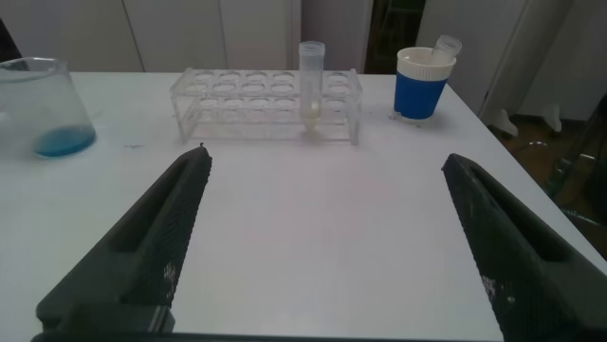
Measured from the camera, the farther of the spot at pixel (487, 150) and the spot at pixel (194, 244) is the spot at pixel (487, 150).
The range offset of the spot at pixel (469, 101) beyond the spot at pixel (214, 91) is 117 centimetres.
Depth-wise, of the spot at pixel (125, 64) and the spot at pixel (414, 42), the nearer is the spot at pixel (125, 64).
The range from the camera to the spot at pixel (491, 66) is 143 centimetres.
